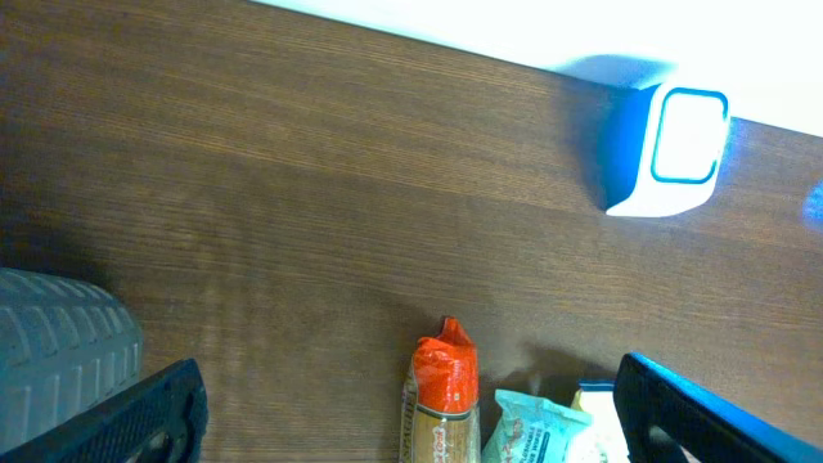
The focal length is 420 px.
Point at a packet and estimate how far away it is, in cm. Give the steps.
Location: (441, 387)
Endpoints: (403, 390), (477, 390)
Span in the image = 477 - 403 = 74 px
Real span ~ 6.3 cm
Depth = focal length * real span / span in the image = 420 * 6.3 / 74 = 35.8 cm
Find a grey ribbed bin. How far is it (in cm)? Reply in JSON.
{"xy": [70, 329], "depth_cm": 23.1}
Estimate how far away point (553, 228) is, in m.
0.436
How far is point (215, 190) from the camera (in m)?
0.368
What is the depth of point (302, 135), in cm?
39.0
